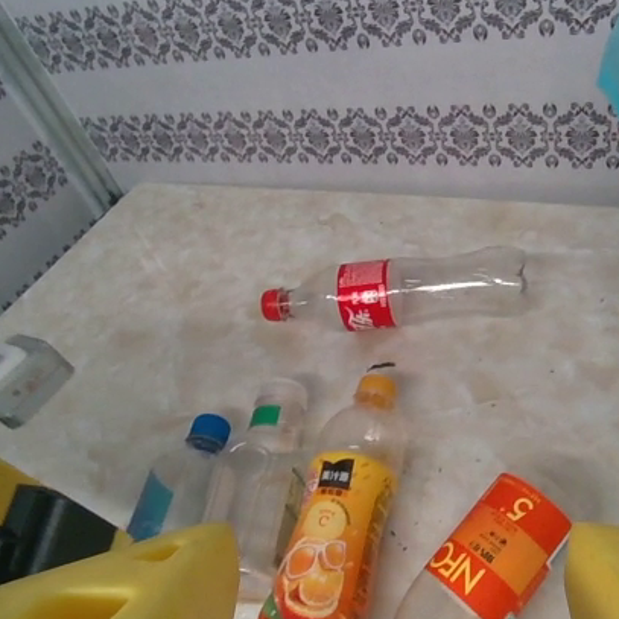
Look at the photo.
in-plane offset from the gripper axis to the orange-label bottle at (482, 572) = 4.6cm right, 19.3cm down
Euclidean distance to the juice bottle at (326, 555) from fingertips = 28.3cm
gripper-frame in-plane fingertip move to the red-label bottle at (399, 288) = 0.1cm right, 12.3cm down
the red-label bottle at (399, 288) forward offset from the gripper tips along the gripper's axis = 41.0cm
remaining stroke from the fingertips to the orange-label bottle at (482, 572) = 16.8cm
